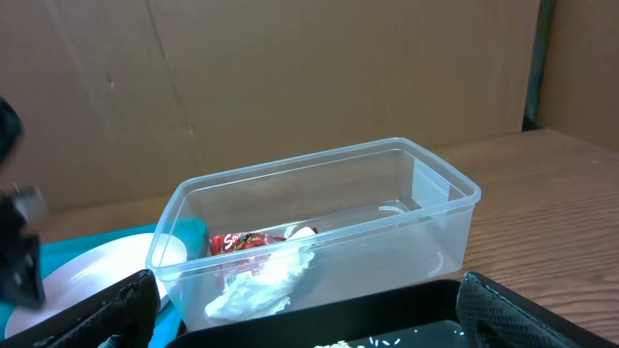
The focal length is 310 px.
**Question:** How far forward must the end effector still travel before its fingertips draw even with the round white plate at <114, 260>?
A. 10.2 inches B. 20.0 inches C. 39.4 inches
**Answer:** A.

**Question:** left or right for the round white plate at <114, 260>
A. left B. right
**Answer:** A.

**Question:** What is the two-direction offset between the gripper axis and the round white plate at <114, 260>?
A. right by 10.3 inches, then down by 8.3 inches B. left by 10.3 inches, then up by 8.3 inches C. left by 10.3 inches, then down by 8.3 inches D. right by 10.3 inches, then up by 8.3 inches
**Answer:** C.

